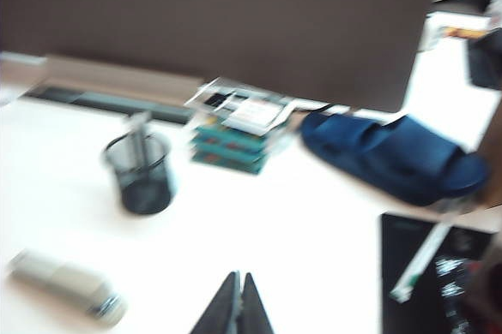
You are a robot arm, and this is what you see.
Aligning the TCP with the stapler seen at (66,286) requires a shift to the left.
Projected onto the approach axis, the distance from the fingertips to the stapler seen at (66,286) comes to 22 centimetres.
